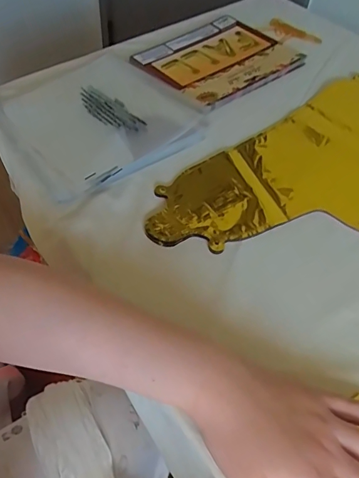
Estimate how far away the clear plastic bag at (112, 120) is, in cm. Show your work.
Edge pixels: (39, 179), (196, 108)
True size ≈ 22.4 cm
Size in pixels = sqrt((196 - 39)^2 + (179 - 108)^2) = 172 px
Focal length ≈ 430 px
Distance from the camera = focal length * true size / size in pixels = 430 * 22.4 / 172 = 56.0 cm
